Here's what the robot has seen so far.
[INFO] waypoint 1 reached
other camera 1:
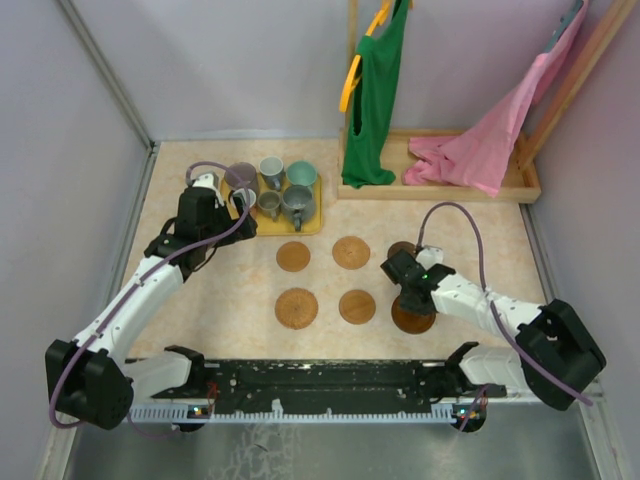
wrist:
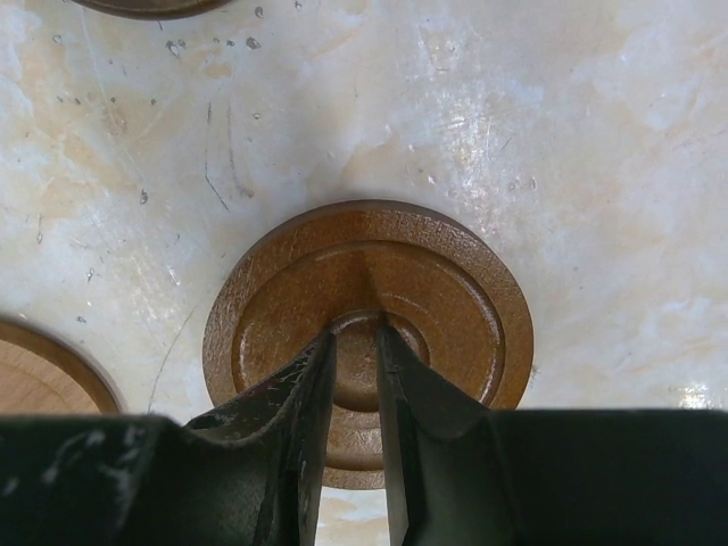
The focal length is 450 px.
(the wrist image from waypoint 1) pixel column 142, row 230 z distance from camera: 0.136 m
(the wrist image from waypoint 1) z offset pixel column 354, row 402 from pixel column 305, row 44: 0.043 m
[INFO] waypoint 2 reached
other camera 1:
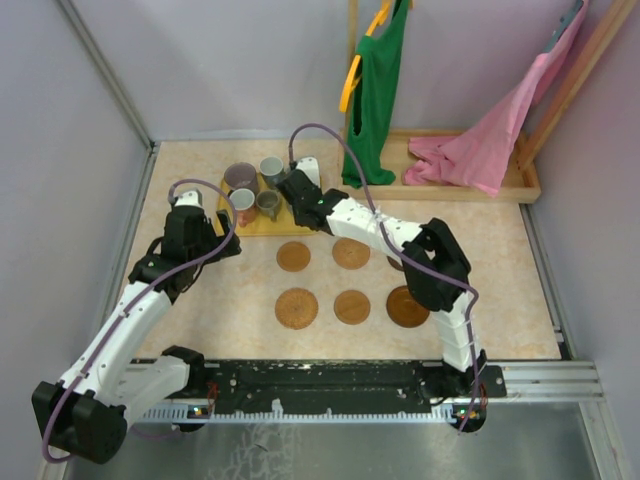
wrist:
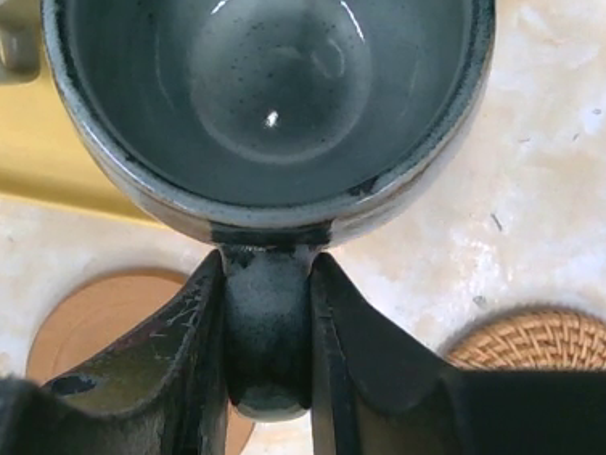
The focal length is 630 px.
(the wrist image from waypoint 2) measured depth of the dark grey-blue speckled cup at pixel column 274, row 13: 0.139 m
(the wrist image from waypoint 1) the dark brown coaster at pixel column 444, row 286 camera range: 0.144 m
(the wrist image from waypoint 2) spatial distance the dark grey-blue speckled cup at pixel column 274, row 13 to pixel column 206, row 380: 0.082 m
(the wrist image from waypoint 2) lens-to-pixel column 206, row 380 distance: 0.104 m
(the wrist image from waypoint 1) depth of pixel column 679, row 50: 0.124 m
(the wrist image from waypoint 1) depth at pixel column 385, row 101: 0.125 m
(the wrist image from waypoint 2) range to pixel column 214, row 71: 0.138 m
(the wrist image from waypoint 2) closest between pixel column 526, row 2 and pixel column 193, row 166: pixel column 193, row 166
